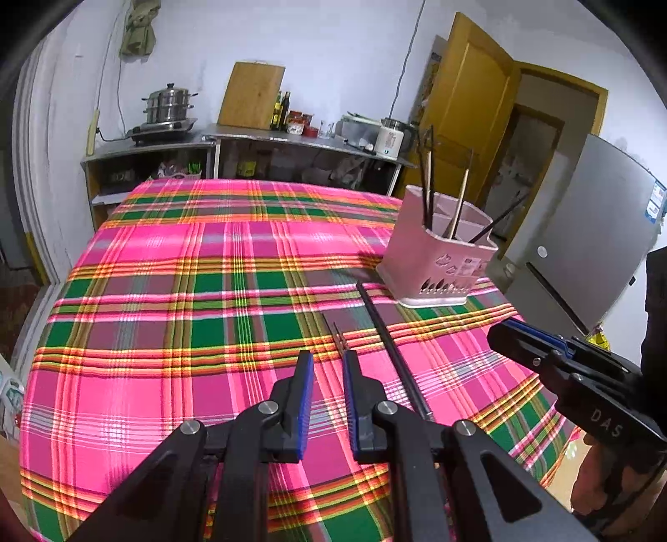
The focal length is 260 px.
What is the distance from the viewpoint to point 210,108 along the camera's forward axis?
3.723 ft

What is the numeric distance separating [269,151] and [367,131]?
608 mm

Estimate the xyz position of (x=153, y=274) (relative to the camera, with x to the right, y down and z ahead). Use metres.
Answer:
(-0.225, -0.022, 0.268)

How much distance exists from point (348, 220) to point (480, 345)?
34.3 cm

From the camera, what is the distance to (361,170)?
1.605m

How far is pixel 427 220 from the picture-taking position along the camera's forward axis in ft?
0.926

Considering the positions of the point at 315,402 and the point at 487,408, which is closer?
the point at 315,402

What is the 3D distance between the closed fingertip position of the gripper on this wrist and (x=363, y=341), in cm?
15.4

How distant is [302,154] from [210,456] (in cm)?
167.7

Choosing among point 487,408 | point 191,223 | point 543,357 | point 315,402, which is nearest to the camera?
point 543,357

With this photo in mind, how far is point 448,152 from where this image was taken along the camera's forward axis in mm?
1446

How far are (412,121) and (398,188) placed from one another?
0.637 metres

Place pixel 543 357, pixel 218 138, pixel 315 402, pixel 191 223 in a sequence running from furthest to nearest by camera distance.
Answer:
1. pixel 218 138
2. pixel 191 223
3. pixel 315 402
4. pixel 543 357

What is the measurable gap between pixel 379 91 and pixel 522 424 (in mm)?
1921

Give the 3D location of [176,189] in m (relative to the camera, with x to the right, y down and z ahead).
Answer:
(-0.346, -0.230, 0.468)

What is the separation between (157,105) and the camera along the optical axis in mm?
783

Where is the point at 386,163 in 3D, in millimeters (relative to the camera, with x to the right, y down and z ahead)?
(365, -839, 1504)

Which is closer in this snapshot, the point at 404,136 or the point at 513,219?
the point at 404,136

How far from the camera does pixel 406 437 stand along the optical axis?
6.2cm

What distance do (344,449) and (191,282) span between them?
248mm

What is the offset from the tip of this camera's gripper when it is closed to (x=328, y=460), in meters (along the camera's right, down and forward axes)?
(-0.002, 0.101, 0.043)

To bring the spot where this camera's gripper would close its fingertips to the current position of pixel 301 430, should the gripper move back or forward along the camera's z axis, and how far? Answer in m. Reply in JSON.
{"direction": "back", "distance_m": 0.059}

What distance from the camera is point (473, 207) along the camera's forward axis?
36.5 centimetres

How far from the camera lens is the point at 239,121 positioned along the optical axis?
47.98 inches

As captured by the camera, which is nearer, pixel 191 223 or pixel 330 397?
pixel 330 397

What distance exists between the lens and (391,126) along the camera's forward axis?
1185 mm

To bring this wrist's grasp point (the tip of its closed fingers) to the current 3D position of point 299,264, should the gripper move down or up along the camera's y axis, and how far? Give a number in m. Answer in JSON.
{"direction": "up", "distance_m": 0.072}
